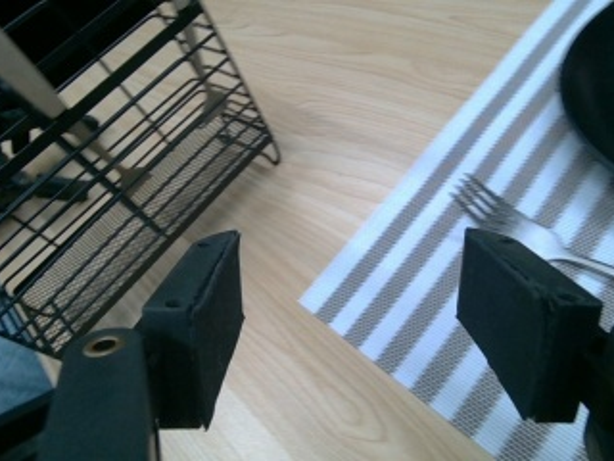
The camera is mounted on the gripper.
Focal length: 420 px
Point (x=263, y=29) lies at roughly 45 centimetres from the camera.
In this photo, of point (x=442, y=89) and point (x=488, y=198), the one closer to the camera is point (x=488, y=198).
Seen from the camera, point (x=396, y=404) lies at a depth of 20 centimetres.
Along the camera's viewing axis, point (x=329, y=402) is 22 centimetres out.
